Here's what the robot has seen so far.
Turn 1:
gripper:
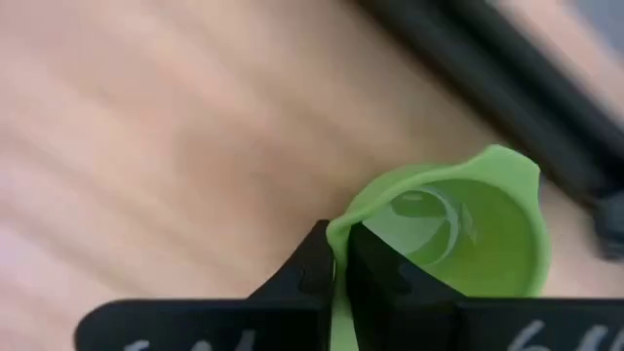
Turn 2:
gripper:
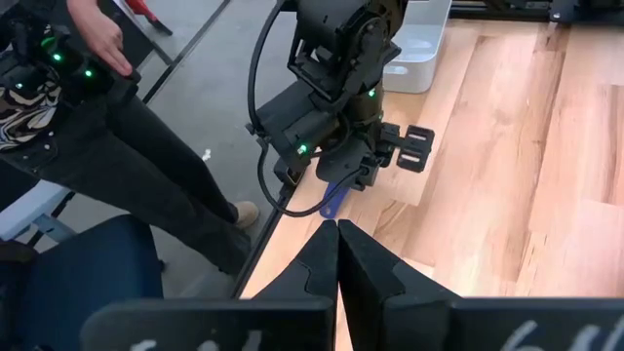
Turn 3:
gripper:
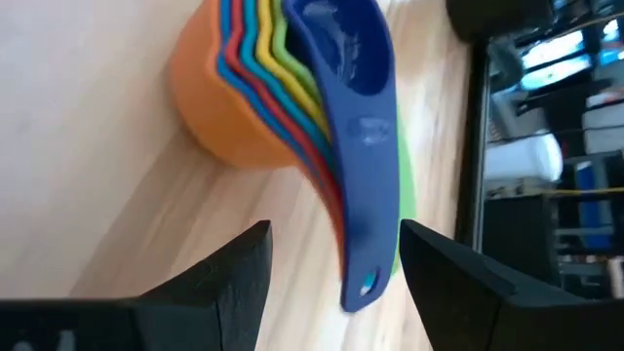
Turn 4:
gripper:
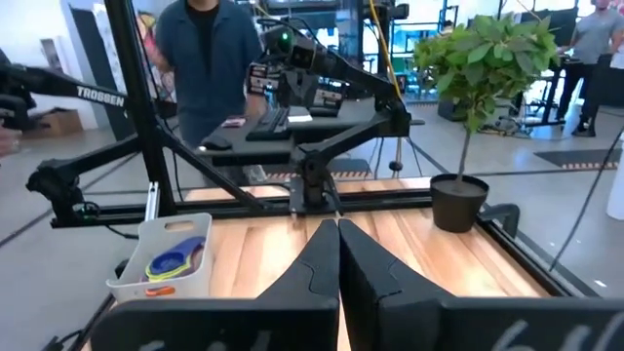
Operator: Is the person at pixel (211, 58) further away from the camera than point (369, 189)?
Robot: Yes
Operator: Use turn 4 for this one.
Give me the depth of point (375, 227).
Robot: 716 millimetres
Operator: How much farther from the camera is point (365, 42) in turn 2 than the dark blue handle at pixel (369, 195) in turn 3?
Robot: 134 millimetres
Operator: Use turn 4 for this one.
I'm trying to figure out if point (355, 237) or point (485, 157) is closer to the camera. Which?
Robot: Point (355, 237)
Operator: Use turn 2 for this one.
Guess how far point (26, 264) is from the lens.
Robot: 1029 millimetres
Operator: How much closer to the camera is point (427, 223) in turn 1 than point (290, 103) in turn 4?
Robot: 433 millimetres
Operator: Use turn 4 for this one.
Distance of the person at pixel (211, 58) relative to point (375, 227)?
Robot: 997 millimetres
